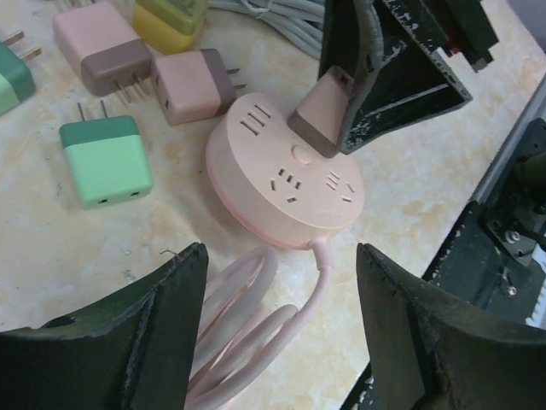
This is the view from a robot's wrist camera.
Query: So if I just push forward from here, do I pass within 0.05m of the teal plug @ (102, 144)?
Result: no
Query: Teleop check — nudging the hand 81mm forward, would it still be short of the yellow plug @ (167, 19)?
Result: yes
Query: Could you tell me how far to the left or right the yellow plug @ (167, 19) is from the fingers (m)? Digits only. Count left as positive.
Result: +0.072
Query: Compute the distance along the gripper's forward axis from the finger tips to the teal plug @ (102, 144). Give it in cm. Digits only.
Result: 7.6
